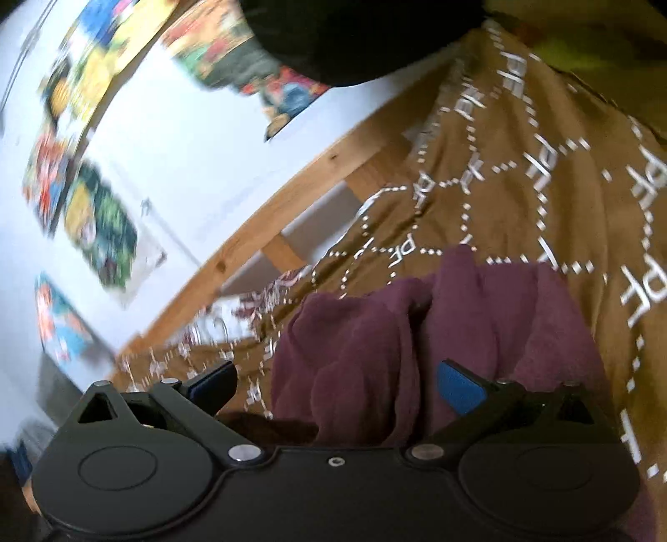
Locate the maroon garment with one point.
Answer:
(417, 342)

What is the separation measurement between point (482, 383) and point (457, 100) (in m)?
0.269

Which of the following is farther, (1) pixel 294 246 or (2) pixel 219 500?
(1) pixel 294 246

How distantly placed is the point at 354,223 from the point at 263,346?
0.674ft

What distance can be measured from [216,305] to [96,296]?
19.52 inches

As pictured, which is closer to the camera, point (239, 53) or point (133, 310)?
point (239, 53)

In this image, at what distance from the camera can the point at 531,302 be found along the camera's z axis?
0.141m

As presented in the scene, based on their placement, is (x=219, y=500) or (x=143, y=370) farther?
(x=143, y=370)

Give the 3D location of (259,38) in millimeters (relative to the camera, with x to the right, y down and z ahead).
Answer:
(-78, -248, 229)

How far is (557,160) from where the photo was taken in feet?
0.490

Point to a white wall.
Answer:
[174,137]

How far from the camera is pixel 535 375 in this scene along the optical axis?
11.0 centimetres

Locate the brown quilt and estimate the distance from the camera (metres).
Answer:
[520,187], 0.184 metres

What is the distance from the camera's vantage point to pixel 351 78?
0.802 feet

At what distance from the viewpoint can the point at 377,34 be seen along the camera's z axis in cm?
19.3

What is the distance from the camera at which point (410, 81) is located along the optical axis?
44.0 cm

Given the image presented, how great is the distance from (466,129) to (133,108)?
0.669 metres

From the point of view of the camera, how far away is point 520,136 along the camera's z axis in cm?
18.3

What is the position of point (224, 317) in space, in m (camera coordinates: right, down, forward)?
(-0.212, 0.055, 0.557)

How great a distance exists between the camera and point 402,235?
307mm
